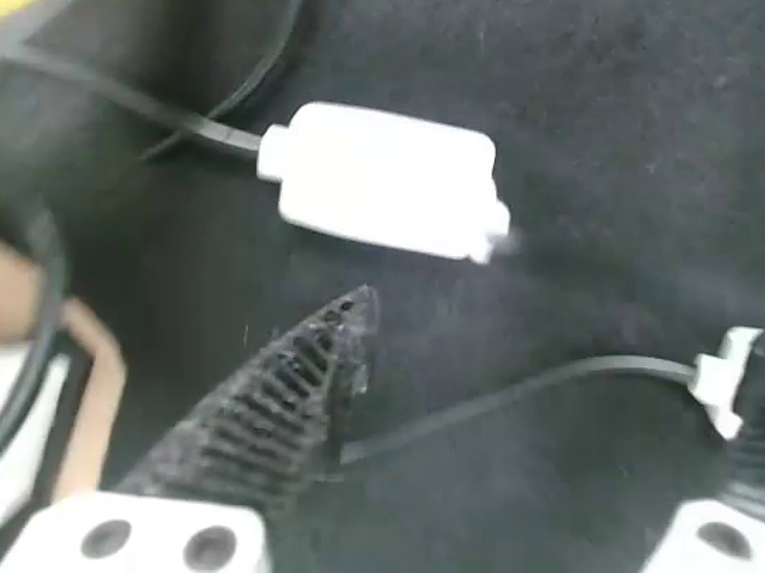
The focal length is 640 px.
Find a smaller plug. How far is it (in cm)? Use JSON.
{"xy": [719, 375], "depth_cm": 16.8}
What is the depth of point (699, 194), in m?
0.17
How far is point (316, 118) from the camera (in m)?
0.15
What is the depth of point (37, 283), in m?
0.17
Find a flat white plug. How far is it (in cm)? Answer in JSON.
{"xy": [385, 179], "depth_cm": 15.2}
